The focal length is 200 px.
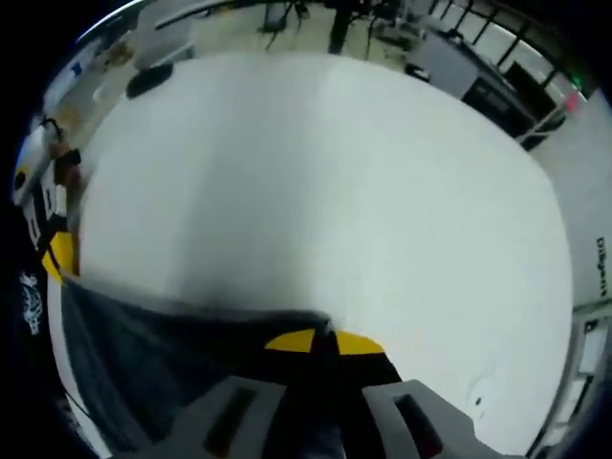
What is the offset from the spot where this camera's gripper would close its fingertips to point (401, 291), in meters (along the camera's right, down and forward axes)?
(0.049, -0.017, 0.010)

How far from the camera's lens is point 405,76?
24.3 centimetres

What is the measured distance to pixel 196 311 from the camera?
0.111 meters

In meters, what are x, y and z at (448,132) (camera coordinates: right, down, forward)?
(0.175, -0.145, 0.207)

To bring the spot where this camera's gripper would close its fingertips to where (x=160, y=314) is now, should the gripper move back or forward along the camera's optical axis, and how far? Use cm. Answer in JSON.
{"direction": "back", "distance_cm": 2.2}

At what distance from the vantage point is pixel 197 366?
0.307ft

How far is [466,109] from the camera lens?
0.255 m

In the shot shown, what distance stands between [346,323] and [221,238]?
0.337ft

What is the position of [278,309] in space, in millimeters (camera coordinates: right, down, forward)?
(-26, 44, 122)

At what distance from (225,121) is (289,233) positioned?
0.438 ft

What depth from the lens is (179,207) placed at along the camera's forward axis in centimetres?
13.1

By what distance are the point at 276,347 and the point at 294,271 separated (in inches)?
2.19

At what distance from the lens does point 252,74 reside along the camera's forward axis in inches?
7.42

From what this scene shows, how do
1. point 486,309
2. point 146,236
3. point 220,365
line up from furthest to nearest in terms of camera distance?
point 486,309 → point 146,236 → point 220,365

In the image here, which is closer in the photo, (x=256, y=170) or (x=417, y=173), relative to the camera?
(x=256, y=170)

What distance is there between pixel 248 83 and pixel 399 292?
272 millimetres

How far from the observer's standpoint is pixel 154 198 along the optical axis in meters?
0.129

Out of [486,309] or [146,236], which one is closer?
[146,236]

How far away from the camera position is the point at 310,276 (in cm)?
13.2

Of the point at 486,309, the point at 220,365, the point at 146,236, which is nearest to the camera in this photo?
the point at 220,365

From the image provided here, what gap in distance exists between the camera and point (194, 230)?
12.8 cm

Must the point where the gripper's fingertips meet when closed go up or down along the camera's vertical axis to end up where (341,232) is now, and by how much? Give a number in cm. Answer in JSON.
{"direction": "up", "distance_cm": 6.0}

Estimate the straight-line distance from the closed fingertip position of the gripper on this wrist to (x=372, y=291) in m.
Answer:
0.033

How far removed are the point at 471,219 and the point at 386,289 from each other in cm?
13.0

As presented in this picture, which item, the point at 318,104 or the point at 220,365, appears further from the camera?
the point at 318,104

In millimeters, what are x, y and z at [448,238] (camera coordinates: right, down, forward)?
(117, -1, 157)

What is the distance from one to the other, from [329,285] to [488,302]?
0.556ft
